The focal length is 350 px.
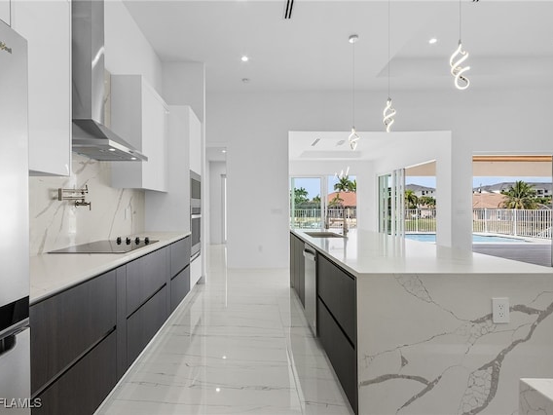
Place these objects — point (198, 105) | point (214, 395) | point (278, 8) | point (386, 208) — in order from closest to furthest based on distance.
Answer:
point (214, 395), point (278, 8), point (198, 105), point (386, 208)

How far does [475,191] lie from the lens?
11577 mm

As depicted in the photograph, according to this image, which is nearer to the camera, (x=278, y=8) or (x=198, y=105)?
(x=278, y=8)

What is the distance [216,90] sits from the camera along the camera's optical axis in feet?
20.8

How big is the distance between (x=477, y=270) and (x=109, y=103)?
11.2 feet

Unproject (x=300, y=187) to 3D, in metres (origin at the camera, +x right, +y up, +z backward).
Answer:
(0.82, 0.68, -11.83)

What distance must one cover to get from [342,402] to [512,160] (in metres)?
11.1

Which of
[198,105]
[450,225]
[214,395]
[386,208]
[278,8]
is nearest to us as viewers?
[214,395]

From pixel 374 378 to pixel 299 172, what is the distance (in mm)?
10218

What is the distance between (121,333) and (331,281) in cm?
130

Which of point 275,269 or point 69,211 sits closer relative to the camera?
point 69,211

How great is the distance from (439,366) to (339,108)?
5.54m

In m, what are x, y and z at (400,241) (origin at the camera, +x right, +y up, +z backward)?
(1.13, -0.31, -3.13)

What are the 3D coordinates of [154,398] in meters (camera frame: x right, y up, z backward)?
(-0.72, -1.13, -2.07)

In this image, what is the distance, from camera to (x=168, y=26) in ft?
13.9

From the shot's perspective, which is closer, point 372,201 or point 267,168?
point 267,168

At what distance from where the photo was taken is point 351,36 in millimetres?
4435

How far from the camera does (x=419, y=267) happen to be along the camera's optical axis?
5.90 ft

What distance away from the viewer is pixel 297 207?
11719 millimetres

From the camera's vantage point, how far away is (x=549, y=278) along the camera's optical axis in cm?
161

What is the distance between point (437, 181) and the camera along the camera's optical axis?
6898 millimetres

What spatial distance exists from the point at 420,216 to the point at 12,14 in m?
10.9

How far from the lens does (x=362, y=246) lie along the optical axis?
8.82 ft
